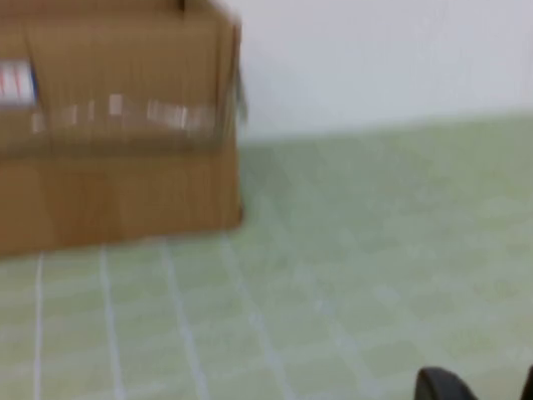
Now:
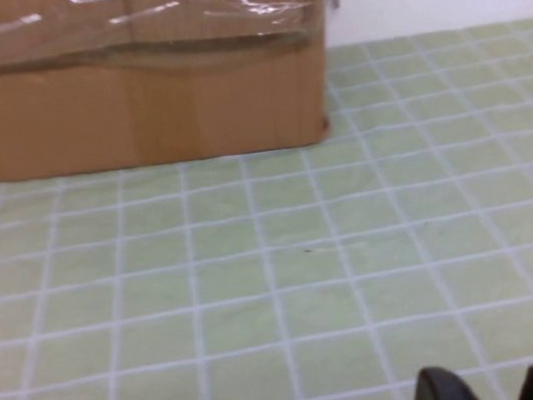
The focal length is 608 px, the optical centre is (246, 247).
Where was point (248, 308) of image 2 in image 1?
[172, 391]
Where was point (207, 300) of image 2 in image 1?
[131, 385]
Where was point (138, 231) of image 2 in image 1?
[59, 317]
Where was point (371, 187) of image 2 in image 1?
[286, 272]
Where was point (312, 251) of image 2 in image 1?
[233, 334]
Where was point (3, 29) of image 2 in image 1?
out of view
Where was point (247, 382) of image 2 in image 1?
out of view
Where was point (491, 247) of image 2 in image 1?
[395, 327]
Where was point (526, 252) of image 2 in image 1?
[426, 332]
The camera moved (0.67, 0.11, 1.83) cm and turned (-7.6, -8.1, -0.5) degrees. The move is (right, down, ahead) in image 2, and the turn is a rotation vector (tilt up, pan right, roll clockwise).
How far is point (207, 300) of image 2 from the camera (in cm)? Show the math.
Match in image 1: (131, 385)
Lens distortion: small
Without the rotation = (131, 385) rotated by (7.6, 8.1, 0.5) degrees = (219, 300)
Parallax in x = 219 - 207 = 12 px
Pixels from centre = 219 - 246 = -27 px
Depth = (focal length * move right - pixels from centre * move ahead) / parallax = (608 * 0.67 - (-27) * 1.83) / 12 = (407.36 - (-49.41)) / 12 = 456.77 / 12 = 38.1 cm
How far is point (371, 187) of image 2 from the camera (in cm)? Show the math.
Match in image 1: (286, 272)
Lens distortion: small
Without the rotation = (286, 272) rotated by (7.6, 8.1, 0.5) degrees = (374, 191)
Parallax in y = 191 - 187 = 4 px, too small to triangulate
Depth by eye ~ 44.2 cm
